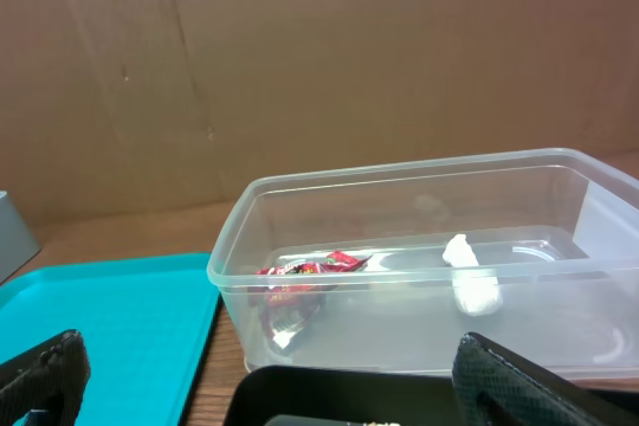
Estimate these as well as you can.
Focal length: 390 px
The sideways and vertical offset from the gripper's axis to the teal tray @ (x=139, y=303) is 0.147 m to the left and 0.201 m down.
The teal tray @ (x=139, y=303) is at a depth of 0.429 m.
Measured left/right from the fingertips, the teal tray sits 0.147 m to the left.
